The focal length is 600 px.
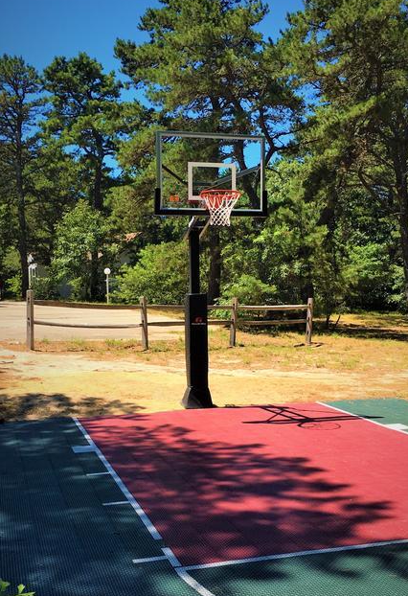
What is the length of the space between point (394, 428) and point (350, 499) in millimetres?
2681

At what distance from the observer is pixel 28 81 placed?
35437mm

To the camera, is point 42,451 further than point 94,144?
No

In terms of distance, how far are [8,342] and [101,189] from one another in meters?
25.5

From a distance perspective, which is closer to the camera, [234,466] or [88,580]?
[88,580]

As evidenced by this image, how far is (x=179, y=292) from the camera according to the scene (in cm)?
2481

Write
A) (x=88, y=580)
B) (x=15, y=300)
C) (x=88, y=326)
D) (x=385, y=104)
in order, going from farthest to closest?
(x=15, y=300), (x=385, y=104), (x=88, y=326), (x=88, y=580)

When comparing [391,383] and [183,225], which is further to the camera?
[183,225]

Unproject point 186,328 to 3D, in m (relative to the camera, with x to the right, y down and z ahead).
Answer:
(-0.25, 0.44, 8.66)

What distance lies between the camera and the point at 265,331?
1868 centimetres

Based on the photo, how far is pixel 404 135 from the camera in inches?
960

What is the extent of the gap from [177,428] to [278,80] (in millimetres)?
13832

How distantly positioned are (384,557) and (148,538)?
5.37ft

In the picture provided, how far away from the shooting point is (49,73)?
3783 centimetres

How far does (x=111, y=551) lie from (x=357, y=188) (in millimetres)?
27769

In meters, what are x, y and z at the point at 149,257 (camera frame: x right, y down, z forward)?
(-2.27, -1.69, 25.46)

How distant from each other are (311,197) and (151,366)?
30.6 feet

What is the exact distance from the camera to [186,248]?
20.3 metres

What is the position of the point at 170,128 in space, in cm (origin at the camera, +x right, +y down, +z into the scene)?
(-109, -564, 2050)

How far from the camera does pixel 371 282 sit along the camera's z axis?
2684 centimetres

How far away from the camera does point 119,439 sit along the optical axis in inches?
276

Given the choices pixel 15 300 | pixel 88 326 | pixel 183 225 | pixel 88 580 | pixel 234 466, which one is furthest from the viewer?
pixel 15 300

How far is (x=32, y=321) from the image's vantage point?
45.6 ft
